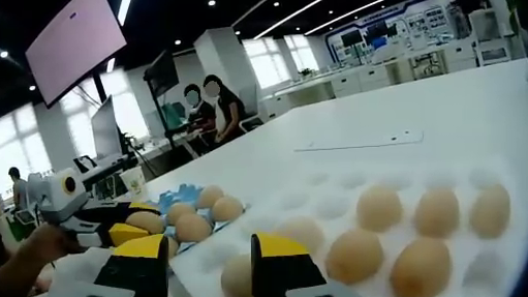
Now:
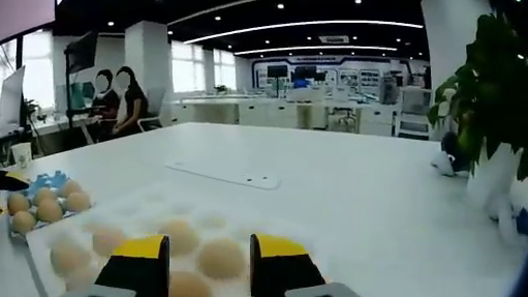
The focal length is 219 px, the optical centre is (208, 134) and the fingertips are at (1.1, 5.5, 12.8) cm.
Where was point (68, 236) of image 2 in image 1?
[232, 251]
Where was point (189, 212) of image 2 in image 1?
[364, 182]
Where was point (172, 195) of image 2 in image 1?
[330, 172]
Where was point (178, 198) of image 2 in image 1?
[339, 173]
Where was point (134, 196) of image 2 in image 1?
[290, 185]
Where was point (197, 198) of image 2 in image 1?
[358, 168]
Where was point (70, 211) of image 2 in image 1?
[221, 222]
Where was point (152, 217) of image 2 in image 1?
[327, 199]
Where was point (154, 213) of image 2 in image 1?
[327, 195]
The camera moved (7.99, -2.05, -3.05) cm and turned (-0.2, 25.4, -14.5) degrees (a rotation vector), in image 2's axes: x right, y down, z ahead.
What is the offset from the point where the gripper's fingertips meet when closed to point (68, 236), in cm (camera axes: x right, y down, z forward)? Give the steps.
In image 1: (232, 251)
Lens distortion: too large to triangulate
Depth by eye ≈ 19.5 cm
Right of the camera ≈ -16.3 cm
Down from the camera ≈ 11.8 cm
From the fingertips = (right, down, depth) - fingertips = (-16.3, 11.8, 19.5) - (1.1, 5.5, 12.8) = (-17.4, 6.3, 6.7) cm
Is that point where the fingertips would close? no
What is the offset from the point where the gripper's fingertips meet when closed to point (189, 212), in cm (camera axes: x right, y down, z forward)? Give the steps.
In image 1: (364, 182)
Lens distortion: too large to triangulate
Depth by eye ≈ 26.6 cm
Right of the camera ≈ -2.5 cm
Down from the camera ≈ 10.0 cm
From the fingertips = (right, down, depth) - fingertips = (-2.5, 10.0, 26.6) - (1.1, 5.5, 12.8) = (-3.6, 4.5, 13.8) cm
Is that point where the fingertips would close? no
